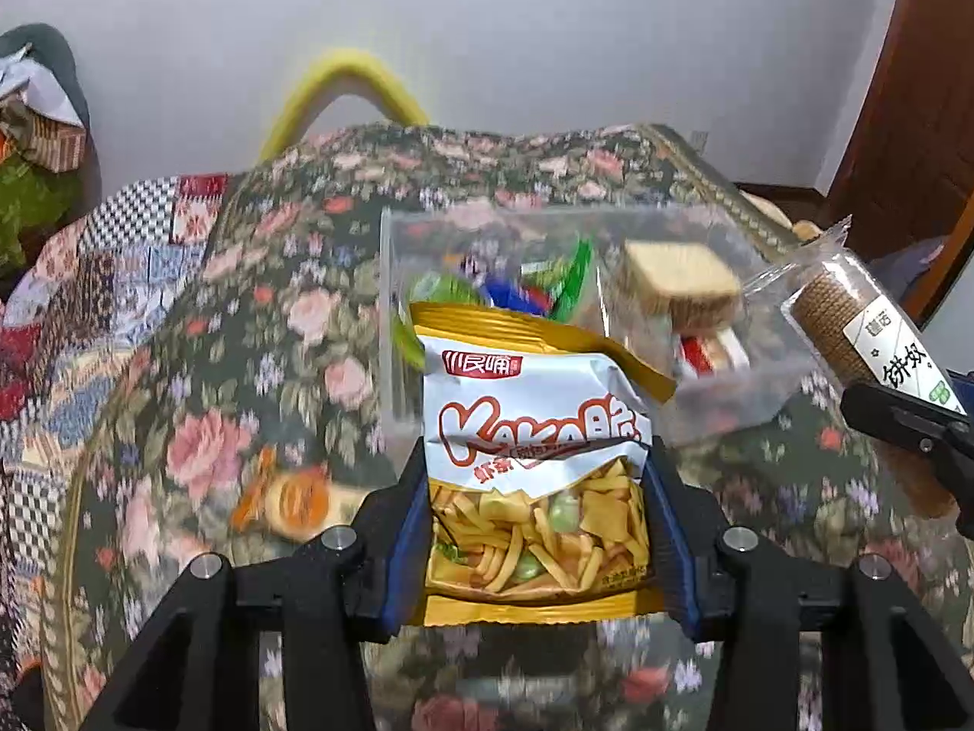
Printed on a clear overhead transparency and flipped over, which side of the orange-ended rice cracker pack would the yellow handle show up on, right or left?
a: right b: left
a: right
Does moving the orange-ended rice cracker pack a short way to the right in the image take it farther from the yellow handle?
a: no b: yes
b: yes
If the gripper ignored the item closer to the image's top edge, which of the yellow handle or the orange-ended rice cracker pack would it pick?
a: the yellow handle b: the orange-ended rice cracker pack
b: the orange-ended rice cracker pack
In a camera frame with z pointing forward, is the z-offset from the orange-ended rice cracker pack to the yellow handle negative or positive?
a: negative b: positive
b: positive
If a gradient fades the image to black at its top edge, which of the yellow handle or the orange-ended rice cracker pack would be dimmed more?
a: the yellow handle b: the orange-ended rice cracker pack
a: the yellow handle
